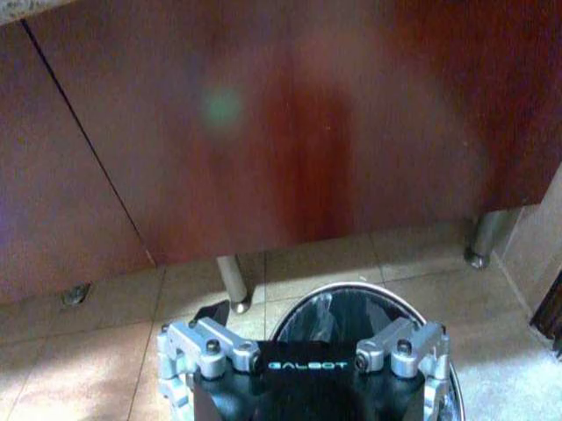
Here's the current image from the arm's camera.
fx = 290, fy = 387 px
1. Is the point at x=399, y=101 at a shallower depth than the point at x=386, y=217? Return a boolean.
true
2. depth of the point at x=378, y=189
The distance from the camera to the point at x=378, y=189 comes out to 20.0 inches.
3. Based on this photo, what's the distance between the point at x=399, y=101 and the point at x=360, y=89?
As the crow flies, the point at x=399, y=101 to the point at x=360, y=89 is 2.5 inches.
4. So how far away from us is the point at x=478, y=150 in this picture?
Looking through the camera, the point at x=478, y=150 is about 18.8 inches away.
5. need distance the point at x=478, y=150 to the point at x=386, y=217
The Euclidean distance from the point at x=478, y=150 to the point at x=386, y=217 measures 6.7 inches.
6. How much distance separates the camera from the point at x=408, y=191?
The photo places the point at x=408, y=191 at a depth of 20.3 inches.
